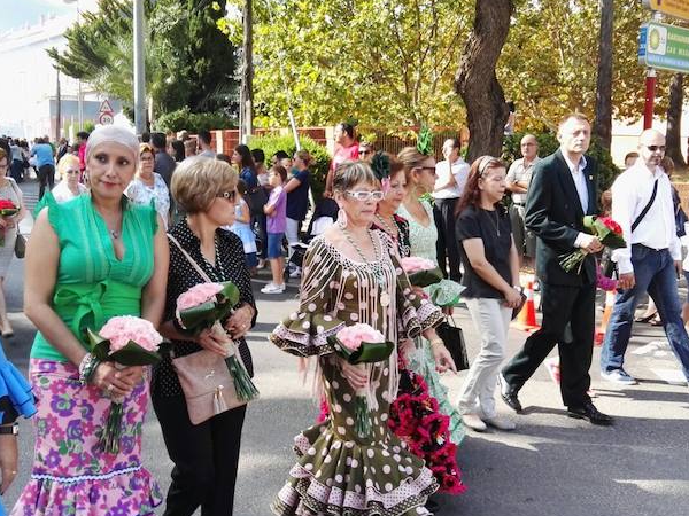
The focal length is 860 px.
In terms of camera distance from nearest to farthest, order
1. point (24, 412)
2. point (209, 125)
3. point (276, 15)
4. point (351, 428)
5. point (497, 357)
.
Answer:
point (24, 412) → point (351, 428) → point (497, 357) → point (276, 15) → point (209, 125)

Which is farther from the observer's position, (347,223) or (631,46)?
(631,46)

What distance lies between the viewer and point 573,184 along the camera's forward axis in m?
6.09

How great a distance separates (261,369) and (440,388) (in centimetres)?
264

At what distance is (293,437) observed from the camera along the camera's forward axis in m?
5.76

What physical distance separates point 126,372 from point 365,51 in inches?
649

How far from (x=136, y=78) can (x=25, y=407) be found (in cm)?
1770

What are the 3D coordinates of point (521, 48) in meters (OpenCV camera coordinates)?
(4.83, -5.72, 23.76)

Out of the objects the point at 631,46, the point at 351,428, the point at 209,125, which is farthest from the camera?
the point at 209,125

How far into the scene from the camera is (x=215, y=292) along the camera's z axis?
3.33 metres

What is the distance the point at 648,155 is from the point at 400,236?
9.20ft

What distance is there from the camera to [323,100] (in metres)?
19.0

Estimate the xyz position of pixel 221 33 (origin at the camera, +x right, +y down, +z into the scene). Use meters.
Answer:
(-5.64, -10.24, 39.16)

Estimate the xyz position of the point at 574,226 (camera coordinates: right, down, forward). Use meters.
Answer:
(1.62, -0.22, 6.13)

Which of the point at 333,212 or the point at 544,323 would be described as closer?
the point at 544,323

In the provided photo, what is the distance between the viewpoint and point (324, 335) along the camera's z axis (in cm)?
395

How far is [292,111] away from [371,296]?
16352 millimetres

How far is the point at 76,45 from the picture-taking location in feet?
159

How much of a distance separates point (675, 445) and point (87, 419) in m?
4.26

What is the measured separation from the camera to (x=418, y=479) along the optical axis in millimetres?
4013

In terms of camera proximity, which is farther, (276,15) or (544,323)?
(276,15)

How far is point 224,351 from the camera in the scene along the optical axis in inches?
139

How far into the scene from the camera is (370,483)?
387 centimetres
